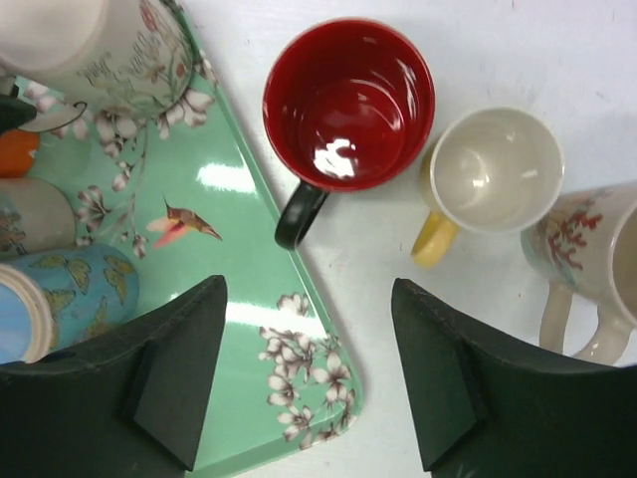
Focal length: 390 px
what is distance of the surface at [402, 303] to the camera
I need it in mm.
I'd estimate 136 millimeters.
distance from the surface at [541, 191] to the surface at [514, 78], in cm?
About 13.6 centimeters, straight-line.
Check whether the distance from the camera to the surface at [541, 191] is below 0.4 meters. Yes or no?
yes
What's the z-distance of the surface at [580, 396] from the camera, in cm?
Close to 4.7 centimeters.
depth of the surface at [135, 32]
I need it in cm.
Its depth is about 26.3 centimeters.
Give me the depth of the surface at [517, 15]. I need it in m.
It's 0.323 meters away.
